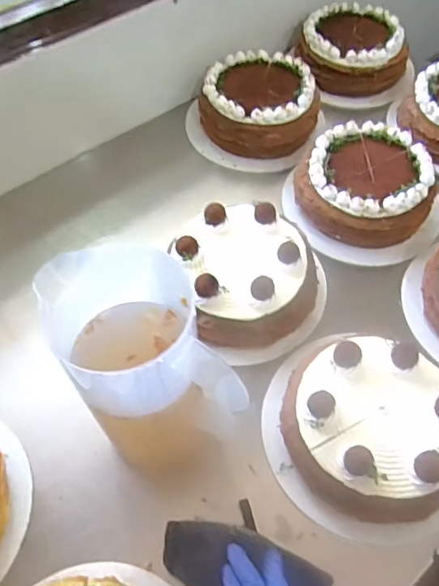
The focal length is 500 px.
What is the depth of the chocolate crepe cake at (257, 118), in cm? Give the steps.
Opposite edges: (185, 120), (324, 120)
Real size: about 21.0 cm
Size in the image = 324 - 185 = 139 px
Depth = focal length * real size / size in the image = 500 * 21.0 / 139 = 75.5 cm
